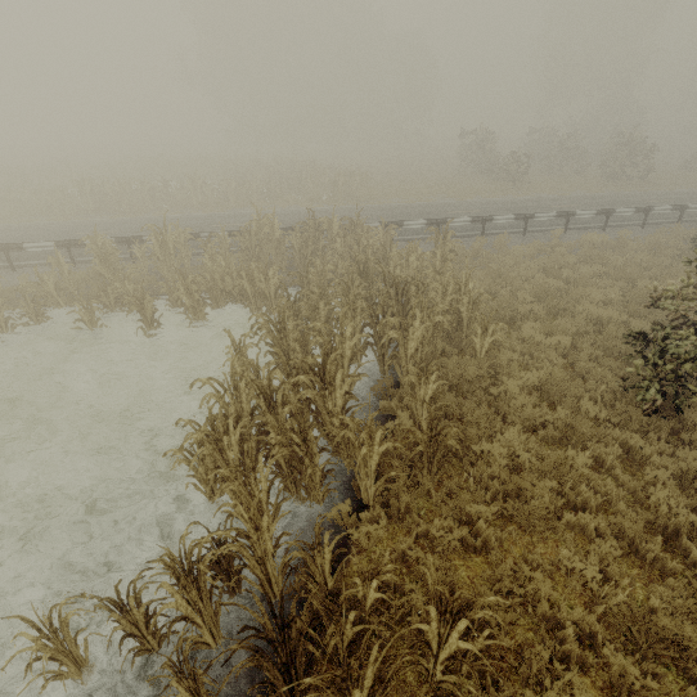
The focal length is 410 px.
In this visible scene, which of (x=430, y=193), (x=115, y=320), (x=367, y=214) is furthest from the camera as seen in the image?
(x=430, y=193)

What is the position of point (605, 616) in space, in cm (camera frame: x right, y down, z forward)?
(297, 311, 454)

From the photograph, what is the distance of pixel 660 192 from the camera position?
26.5 metres

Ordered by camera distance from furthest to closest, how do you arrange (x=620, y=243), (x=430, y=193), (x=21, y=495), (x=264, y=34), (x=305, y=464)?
(x=264, y=34) > (x=430, y=193) > (x=620, y=243) > (x=21, y=495) > (x=305, y=464)

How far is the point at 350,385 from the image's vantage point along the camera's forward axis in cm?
827

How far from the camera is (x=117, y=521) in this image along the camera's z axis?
629cm

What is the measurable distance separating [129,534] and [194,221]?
17453 millimetres

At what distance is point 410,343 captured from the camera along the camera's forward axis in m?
7.84

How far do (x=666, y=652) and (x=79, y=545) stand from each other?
7485mm

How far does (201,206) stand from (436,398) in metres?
21.9

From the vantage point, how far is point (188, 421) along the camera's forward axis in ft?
19.1

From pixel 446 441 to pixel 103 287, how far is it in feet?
39.9

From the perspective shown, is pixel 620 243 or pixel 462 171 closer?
pixel 620 243

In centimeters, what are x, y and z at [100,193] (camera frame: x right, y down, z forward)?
(-1385, -860, 2385)

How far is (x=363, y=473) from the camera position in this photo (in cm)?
581

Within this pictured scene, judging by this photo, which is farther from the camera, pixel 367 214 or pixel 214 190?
pixel 214 190

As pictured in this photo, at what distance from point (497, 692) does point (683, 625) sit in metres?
1.94

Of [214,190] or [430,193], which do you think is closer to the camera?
[214,190]

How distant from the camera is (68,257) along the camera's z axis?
52.3 ft

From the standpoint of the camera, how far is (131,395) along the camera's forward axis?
31.6 ft
